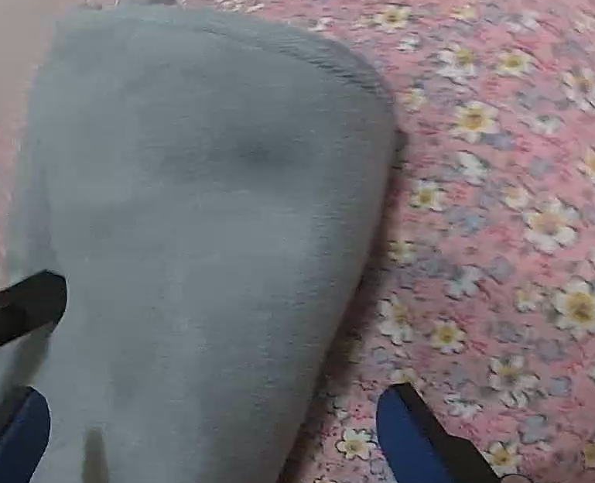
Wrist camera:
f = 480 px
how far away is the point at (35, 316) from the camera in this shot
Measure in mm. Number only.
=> 129
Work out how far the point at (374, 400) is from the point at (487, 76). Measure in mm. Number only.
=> 71
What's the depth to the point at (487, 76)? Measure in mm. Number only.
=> 94
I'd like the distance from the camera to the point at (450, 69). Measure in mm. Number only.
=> 100
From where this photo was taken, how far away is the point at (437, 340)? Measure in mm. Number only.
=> 84
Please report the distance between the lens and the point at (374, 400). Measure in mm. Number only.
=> 88
